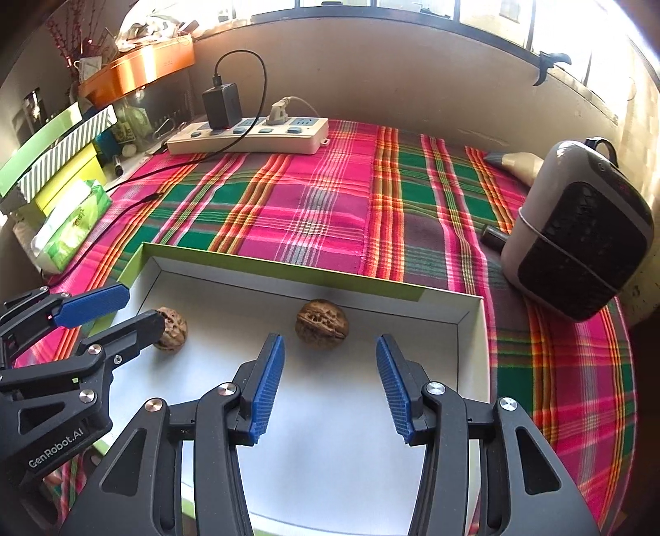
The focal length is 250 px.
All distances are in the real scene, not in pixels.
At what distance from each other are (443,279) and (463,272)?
2.2cm

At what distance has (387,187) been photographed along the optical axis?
24.9 cm

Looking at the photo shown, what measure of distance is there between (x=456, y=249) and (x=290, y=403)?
17.3cm

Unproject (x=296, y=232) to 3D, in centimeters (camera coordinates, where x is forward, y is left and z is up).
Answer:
(20.7, 2.6, 3.7)

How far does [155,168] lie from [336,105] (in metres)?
0.34

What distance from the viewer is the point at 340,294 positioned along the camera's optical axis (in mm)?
153

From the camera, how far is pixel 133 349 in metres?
0.09

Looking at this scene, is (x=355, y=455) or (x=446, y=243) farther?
(x=446, y=243)

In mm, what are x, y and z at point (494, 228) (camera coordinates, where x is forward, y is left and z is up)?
(204, -161, 47)

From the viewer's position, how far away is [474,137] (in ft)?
1.19

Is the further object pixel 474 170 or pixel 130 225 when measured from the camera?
pixel 474 170

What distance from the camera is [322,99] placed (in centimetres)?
39.3

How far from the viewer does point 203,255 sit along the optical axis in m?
0.15

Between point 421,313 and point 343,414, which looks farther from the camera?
point 421,313

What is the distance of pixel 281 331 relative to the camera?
0.15m

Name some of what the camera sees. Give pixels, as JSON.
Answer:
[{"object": "grey heater", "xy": [578, 231]}]

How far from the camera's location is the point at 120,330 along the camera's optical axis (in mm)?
90

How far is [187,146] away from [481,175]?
42.7 cm
